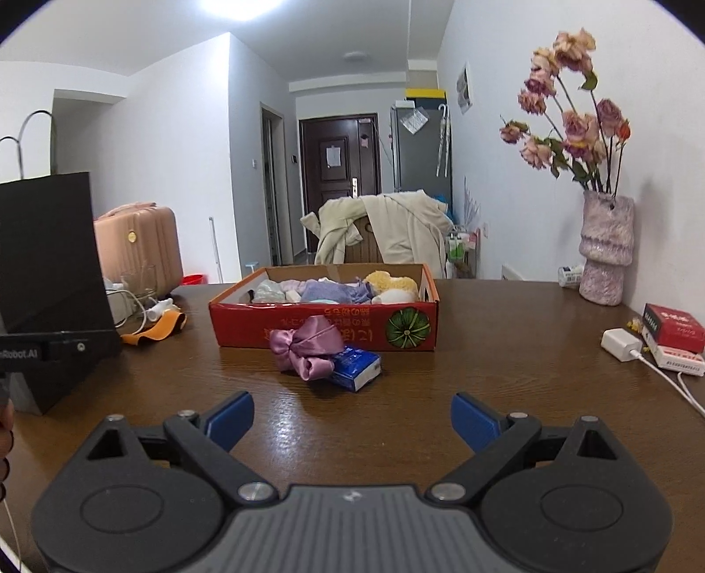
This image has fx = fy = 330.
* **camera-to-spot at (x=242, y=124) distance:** 2.6 metres
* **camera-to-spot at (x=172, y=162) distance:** 2.5 metres
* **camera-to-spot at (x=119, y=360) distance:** 0.4 metres
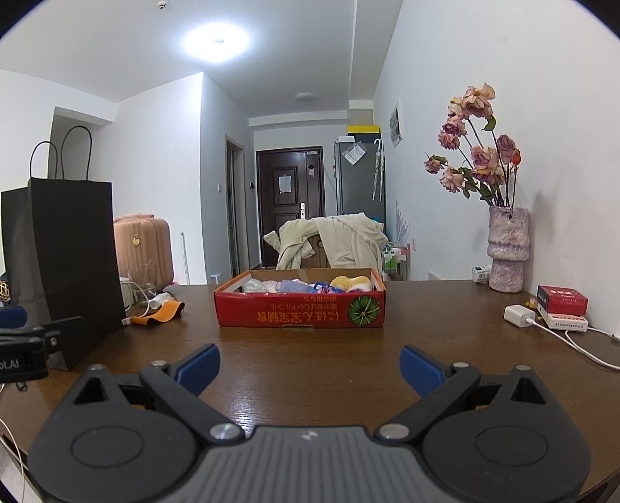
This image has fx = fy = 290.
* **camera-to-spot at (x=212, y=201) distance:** 3.0 metres
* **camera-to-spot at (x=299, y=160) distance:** 4.5 metres
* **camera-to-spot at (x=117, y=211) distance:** 2.8 metres
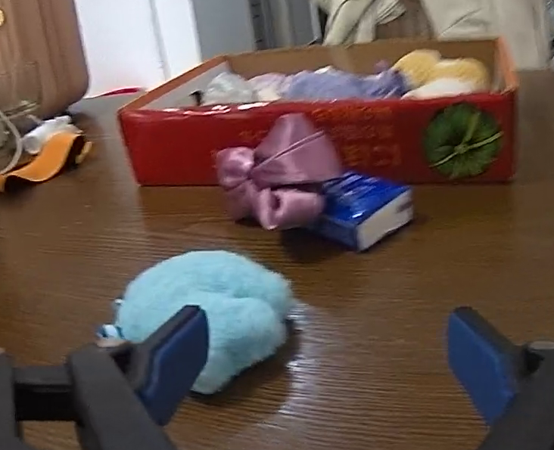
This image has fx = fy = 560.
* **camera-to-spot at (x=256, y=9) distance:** 3.6 metres
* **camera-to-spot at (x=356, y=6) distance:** 1.1 metres
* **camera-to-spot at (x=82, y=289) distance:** 0.3 metres
